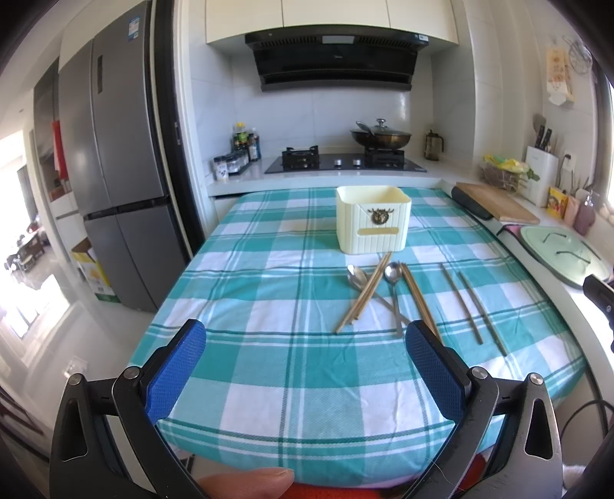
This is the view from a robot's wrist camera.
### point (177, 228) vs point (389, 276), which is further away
point (177, 228)

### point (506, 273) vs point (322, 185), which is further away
point (322, 185)

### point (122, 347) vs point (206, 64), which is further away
point (122, 347)

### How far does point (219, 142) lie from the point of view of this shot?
approx. 41.4 inches

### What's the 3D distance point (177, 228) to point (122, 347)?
approx. 37.5 inches

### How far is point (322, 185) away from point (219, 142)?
approx. 23.3 inches

